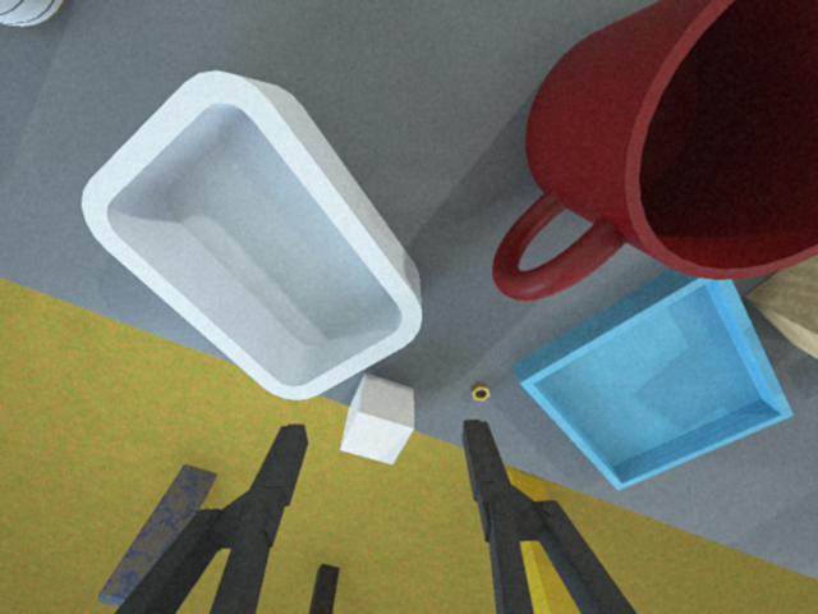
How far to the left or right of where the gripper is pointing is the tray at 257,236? left 58 millimeters
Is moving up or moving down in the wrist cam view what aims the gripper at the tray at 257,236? up
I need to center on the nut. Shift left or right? right
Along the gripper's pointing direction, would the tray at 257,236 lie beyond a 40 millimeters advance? yes
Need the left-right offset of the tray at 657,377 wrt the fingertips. right 151 millimeters
